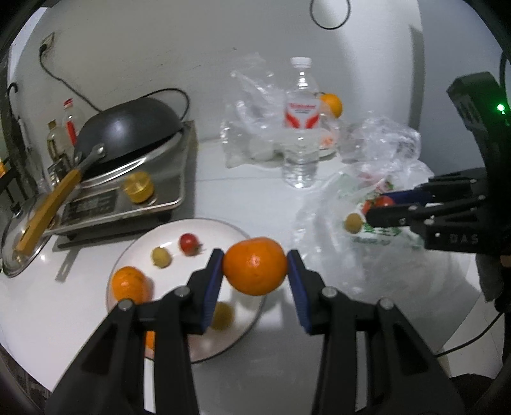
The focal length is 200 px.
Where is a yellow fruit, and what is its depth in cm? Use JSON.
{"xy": [331, 100], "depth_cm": 49.9}
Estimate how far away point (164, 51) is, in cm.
40.6
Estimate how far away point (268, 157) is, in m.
0.432
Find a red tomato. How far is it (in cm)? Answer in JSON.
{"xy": [188, 242], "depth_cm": 21.6}
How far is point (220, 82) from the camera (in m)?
0.512
